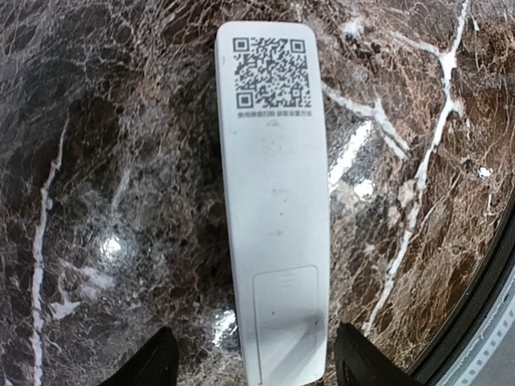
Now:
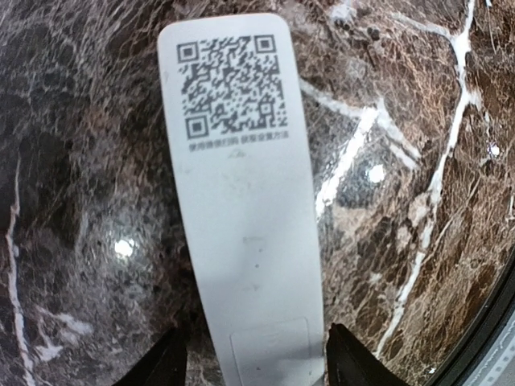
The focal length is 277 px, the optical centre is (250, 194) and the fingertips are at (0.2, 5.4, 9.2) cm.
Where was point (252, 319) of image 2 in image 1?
[273, 262]
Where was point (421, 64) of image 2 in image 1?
[412, 75]
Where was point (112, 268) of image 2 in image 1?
[145, 222]
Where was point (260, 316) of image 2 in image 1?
[280, 260]
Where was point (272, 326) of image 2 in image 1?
[289, 270]
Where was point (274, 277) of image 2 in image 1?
[294, 226]
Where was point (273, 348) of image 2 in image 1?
[287, 293]
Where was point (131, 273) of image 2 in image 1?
[163, 227]
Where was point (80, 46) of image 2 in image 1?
[138, 29]
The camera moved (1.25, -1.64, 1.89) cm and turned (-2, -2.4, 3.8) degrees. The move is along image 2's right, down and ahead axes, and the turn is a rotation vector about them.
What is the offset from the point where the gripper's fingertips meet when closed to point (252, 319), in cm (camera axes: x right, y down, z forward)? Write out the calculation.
Match in image 1: (273, 262)
Lens distortion: too large to triangulate
Depth ≈ 7.4 cm
Right of the camera ≈ 0.1 cm
Down from the camera ≈ 3.6 cm
Offset = (right, down, depth) - fingertips = (0.1, 3.6, 7.4) - (0.2, 5.4, 9.2) = (-0.1, -1.8, -1.8) cm
Between the fingers? no
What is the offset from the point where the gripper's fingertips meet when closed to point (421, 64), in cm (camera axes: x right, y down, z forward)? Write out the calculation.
Match in image 1: (412, 75)
Lens distortion: too large to triangulate
Depth ≈ 9.2 cm
Right of the camera ≈ 7.1 cm
Down from the camera ≈ -5.4 cm
Offset = (right, down, depth) - fingertips = (7.1, -5.4, 9.2) - (0.2, 5.4, 9.2) = (6.9, -10.8, 0.0) cm
Between the fingers? no
